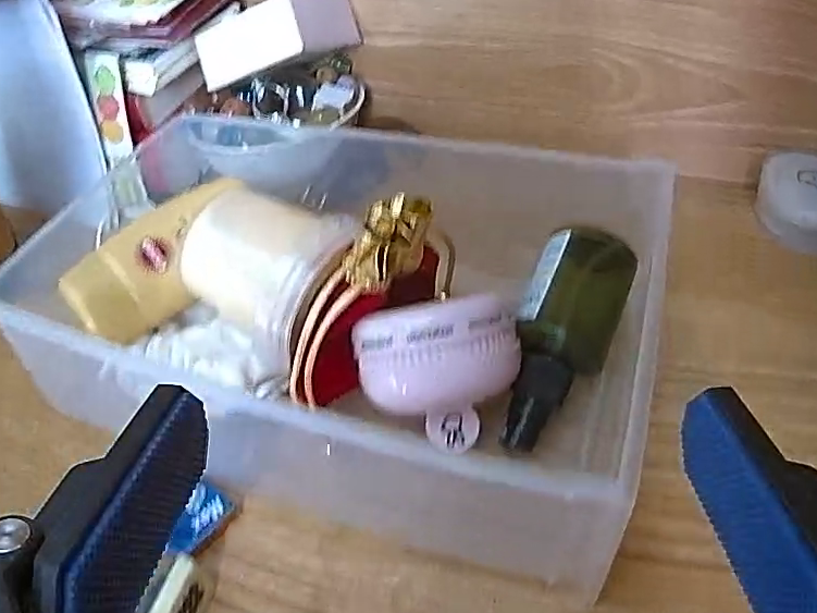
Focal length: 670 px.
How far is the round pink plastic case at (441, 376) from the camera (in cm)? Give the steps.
Physical size ≈ 5.6 cm
Opposite edges: (363, 390), (520, 363)
Size in pixels = √((520 − 363)² + (390 − 363)²) = 159 px
Distance from the camera = focal length × physical size / size in pixels = 670 × 5.6 / 159 = 23.6 cm
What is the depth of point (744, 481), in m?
0.082
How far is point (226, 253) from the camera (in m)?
0.250
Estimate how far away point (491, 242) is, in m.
0.322
